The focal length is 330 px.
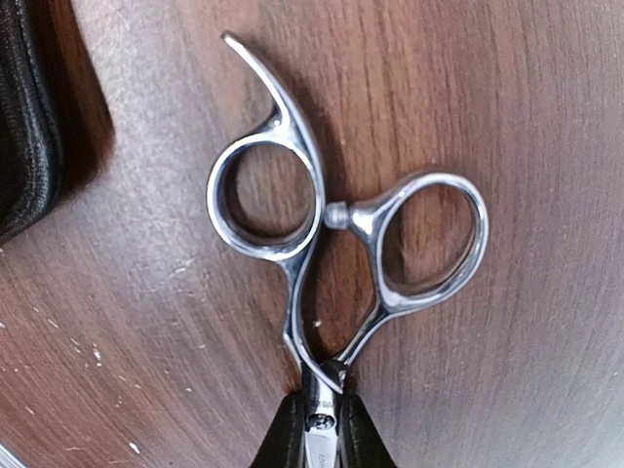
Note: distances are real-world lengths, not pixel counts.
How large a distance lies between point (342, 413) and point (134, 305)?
6.2 centimetres

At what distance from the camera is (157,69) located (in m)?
0.054

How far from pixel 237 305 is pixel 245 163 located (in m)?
0.034

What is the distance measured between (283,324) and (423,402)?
0.056m

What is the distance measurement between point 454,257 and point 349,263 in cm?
2.5

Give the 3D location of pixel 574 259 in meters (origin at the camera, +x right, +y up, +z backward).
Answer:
(0.072, -0.008, -0.073)

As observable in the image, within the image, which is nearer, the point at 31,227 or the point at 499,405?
the point at 31,227

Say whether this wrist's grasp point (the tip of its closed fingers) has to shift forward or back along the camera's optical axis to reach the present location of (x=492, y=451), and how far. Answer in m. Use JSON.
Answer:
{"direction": "forward", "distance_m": 0.023}

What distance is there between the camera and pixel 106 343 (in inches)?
3.26

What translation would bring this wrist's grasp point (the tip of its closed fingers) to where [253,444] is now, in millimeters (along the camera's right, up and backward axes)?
(-25, -23, -10)

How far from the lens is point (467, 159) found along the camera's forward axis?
0.062 meters

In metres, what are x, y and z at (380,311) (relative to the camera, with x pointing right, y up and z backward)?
(0.015, -0.018, -0.074)

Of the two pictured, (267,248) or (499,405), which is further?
(499,405)

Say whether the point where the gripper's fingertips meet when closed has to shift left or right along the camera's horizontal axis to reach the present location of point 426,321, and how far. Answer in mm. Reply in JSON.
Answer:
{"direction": "right", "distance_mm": 26}

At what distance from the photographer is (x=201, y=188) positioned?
6.4cm

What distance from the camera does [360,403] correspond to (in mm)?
80

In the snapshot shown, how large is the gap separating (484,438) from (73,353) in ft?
0.526

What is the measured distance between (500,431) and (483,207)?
107 millimetres

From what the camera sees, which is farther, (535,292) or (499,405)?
(499,405)

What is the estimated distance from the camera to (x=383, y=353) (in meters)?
0.083

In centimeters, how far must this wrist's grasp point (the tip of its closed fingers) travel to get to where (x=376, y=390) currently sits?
1.8

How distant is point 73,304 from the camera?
7.7 cm

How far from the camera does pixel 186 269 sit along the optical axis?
0.072 meters

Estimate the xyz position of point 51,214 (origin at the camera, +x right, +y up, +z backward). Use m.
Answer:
(-0.068, 0.004, -0.066)

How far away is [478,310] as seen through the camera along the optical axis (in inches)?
3.08
